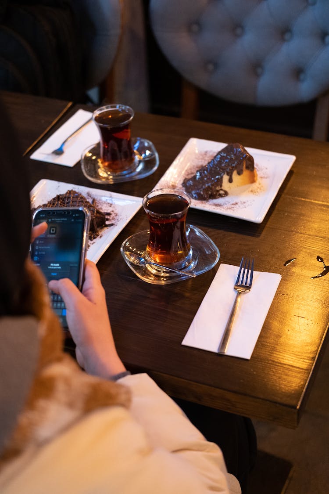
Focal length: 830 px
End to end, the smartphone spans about 0.156 metres.
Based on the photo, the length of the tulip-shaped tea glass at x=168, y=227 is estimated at 0.105 metres.
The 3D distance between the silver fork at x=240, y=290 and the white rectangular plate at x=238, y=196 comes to 0.206 metres.
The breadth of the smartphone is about 0.073 metres.
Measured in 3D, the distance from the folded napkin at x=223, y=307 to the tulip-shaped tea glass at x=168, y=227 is 0.131 metres.
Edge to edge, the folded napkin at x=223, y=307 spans 0.085 metres.
